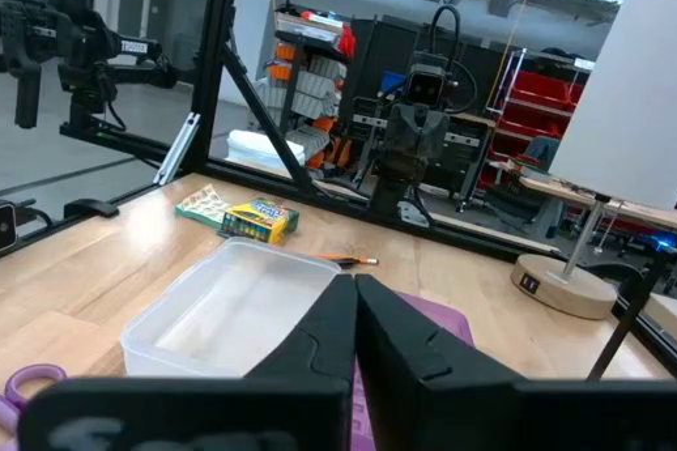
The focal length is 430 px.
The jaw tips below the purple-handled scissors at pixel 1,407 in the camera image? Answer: no
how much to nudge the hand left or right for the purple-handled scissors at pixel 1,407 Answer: left by 196 millimeters
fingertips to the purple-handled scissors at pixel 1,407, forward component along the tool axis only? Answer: roughly 100 millimeters
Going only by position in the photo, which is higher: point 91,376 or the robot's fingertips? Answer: the robot's fingertips
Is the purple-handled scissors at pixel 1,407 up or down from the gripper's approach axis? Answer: down
